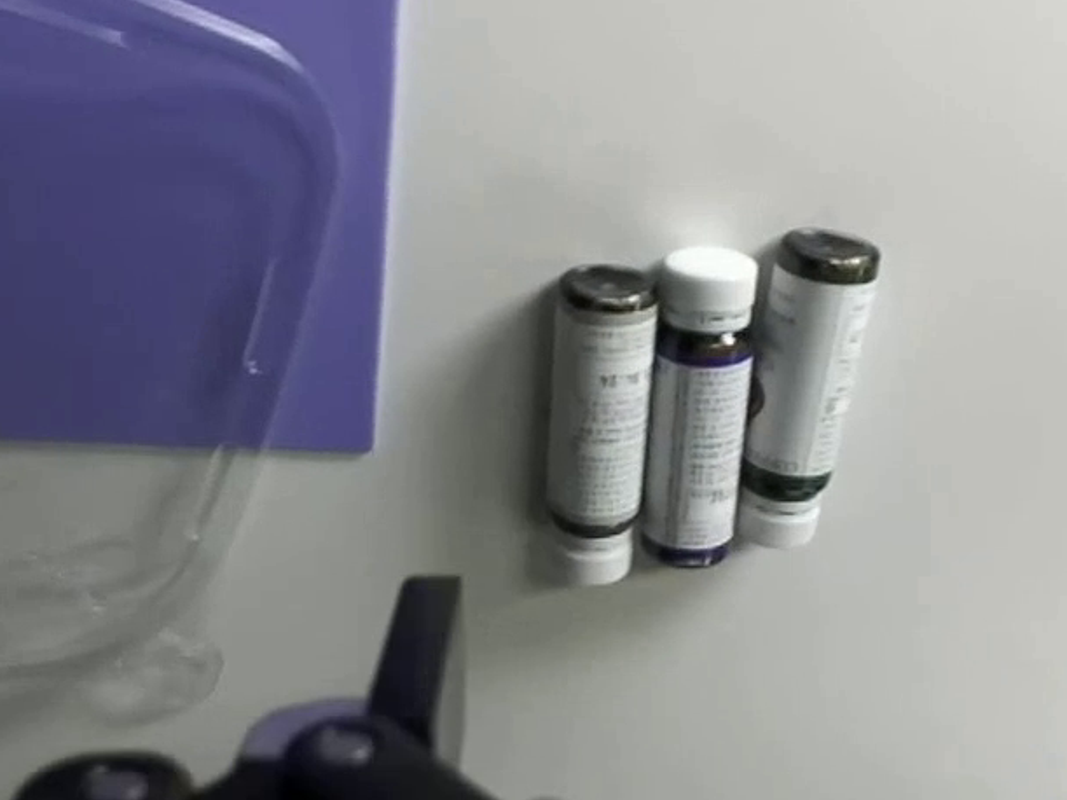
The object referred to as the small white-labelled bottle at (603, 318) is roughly 0.082 meters long.
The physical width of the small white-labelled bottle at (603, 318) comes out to 0.023 meters.
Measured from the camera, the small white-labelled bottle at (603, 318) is 0.290 meters away.
